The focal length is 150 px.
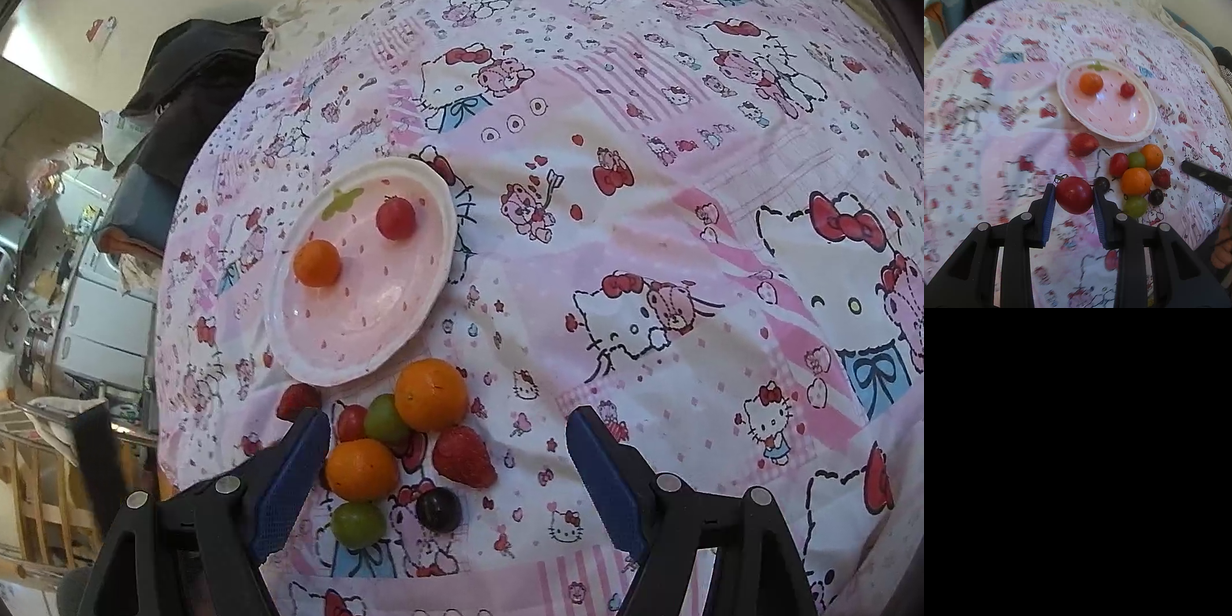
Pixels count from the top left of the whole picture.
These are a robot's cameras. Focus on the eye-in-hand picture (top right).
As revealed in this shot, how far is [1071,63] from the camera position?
9.43 inches

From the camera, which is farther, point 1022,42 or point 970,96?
point 1022,42

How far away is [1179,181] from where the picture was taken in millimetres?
227

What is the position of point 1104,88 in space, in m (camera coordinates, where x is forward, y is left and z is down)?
(0.272, -0.055, -0.132)

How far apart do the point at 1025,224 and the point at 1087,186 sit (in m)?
0.060

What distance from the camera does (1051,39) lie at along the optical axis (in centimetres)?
27.0

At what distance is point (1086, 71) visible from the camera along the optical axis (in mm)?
265

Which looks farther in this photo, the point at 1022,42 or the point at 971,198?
the point at 1022,42

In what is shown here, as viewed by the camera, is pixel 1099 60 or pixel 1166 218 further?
pixel 1099 60

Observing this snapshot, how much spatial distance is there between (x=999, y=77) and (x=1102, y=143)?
0.207m

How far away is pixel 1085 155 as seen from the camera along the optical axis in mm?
198

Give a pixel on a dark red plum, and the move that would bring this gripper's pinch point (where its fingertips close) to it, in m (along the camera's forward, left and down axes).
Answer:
[1074, 198], offset (-0.022, -0.002, 0.001)

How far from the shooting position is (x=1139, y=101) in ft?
0.911

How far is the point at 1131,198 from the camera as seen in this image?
0.176 meters

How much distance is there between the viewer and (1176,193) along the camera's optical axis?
21.9cm

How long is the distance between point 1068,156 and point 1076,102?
98 millimetres

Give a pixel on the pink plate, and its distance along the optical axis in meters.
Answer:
(1143, 134), 0.228 meters

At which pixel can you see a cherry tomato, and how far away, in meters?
(1127, 90), 0.261 meters

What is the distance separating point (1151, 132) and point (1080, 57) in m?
0.209

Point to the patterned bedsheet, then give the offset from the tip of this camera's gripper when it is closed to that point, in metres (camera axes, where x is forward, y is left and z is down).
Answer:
[977, 118], offset (0.050, 0.150, -0.088)

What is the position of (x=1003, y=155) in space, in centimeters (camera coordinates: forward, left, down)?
(16.6, 9.4, 0.3)
